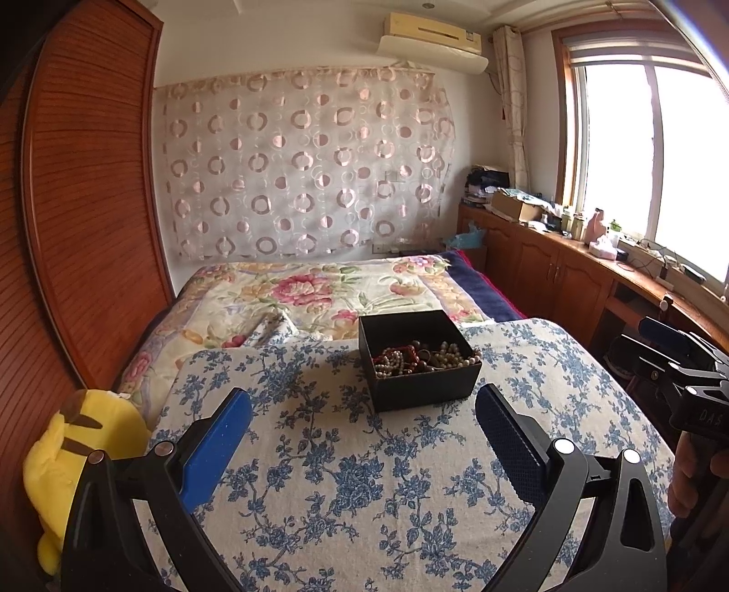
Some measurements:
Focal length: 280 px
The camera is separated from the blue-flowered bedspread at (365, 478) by 23.7cm.
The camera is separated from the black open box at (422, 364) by 33.1cm.
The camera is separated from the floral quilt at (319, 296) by 117.0cm.
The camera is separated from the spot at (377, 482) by 23.4cm.
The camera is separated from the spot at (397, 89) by 162.1cm.
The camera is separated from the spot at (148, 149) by 78.8cm.
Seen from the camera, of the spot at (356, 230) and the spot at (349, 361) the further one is the spot at (356, 230).
